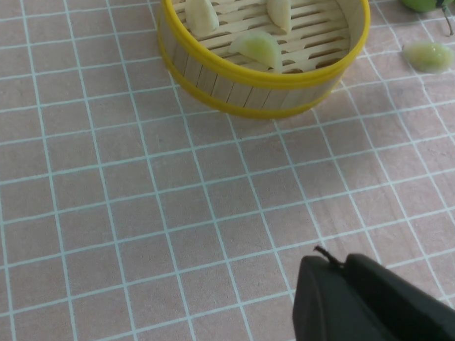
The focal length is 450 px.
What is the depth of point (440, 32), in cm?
59.1
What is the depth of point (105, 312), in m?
0.39
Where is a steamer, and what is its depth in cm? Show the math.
Position in the image: (263, 78)
Edges: (161, 56), (356, 56)
Apparent size = 356 - 161 = 195 px
Physical size ≈ 20.5 cm
Depth = focal length · physical size / apparent size = 450 · 20.5 / 195 = 47.3 cm
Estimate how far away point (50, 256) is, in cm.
40.1
